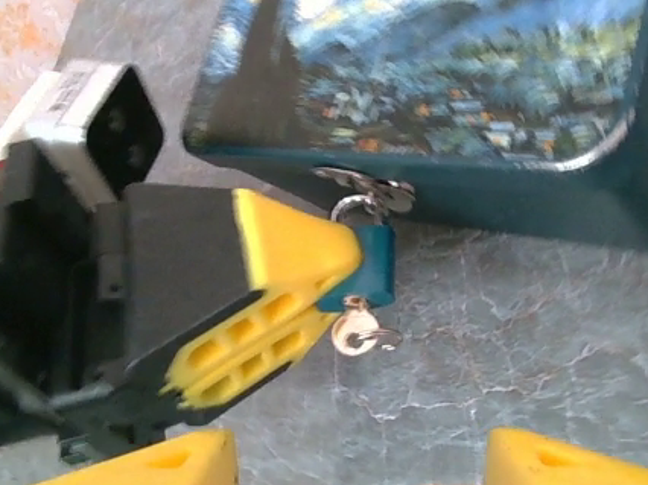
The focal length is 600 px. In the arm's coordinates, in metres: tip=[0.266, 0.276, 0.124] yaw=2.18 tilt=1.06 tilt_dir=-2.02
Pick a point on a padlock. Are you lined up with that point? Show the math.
Padlock: pixel (376, 265)
Going straight down, the gripper lands at: (614, 469)
Error right in the picture ≈ -0.043 m
Error up in the picture ≈ 0.058 m
Picture right, in the arm's axes = (cos(yaw), sin(yaw)) = (cos(2.18), sin(2.18)) = (-0.572, 0.820)
Picture up, in the arm's axes = (-sin(yaw), cos(yaw)) = (-0.820, -0.572)
Move = error right * picture right + error up * picture up = -0.043 * (-0.572, 0.820) + 0.058 * (-0.820, -0.572) = (-0.023, -0.068) m
Target = tip + move = (0.266, 0.276) + (-0.023, -0.068) = (0.243, 0.208) m
Length of the move = sqrt((-0.023)^2 + (-0.068)^2) = 0.072 m
Lined up (within 0.02 m)? 0.072 >= 0.02, so no
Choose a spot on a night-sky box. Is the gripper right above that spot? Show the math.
Night-sky box: pixel (475, 41)
Going straight down, the gripper lands at: (614, 469)
Error right in the picture ≈ 0.010 m, ignoring height (the point only appears left of the landing spot because of the viewpoint)
Error up in the picture ≈ 0.099 m
Picture right, in the arm's axes = (cos(yaw), sin(yaw)) = (cos(2.18), sin(2.18)) = (-0.572, 0.820)
Picture up, in the arm's axes = (-sin(yaw), cos(yaw)) = (-0.820, -0.572)
Move = error right * picture right + error up * picture up = 0.010 * (-0.572, 0.820) + 0.099 * (-0.820, -0.572) = (-0.087, -0.048) m
Target = tip + move = (0.266, 0.276) + (-0.087, -0.048) = (0.179, 0.228) m
Length of the move = sqrt((-0.087)^2 + (-0.048)^2) = 0.099 m
Lined up (within 0.02 m)? 0.099 >= 0.02, so no
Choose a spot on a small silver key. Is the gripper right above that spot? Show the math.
Small silver key: pixel (356, 326)
Going straight down, the gripper lands at: (614, 469)
Error right in the picture ≈ -0.052 m
Error up in the picture ≈ 0.041 m
Picture right, in the arm's axes = (cos(yaw), sin(yaw)) = (cos(2.18), sin(2.18)) = (-0.572, 0.820)
Picture up, in the arm's axes = (-sin(yaw), cos(yaw)) = (-0.820, -0.572)
Move = error right * picture right + error up * picture up = -0.052 * (-0.572, 0.820) + 0.041 * (-0.820, -0.572) = (-0.004, -0.066) m
Target = tip + move = (0.266, 0.276) + (-0.004, -0.066) = (0.262, 0.210) m
Length of the move = sqrt((-0.004)^2 + (-0.066)^2) = 0.066 m
Lined up (within 0.02 m)? 0.066 >= 0.02, so no
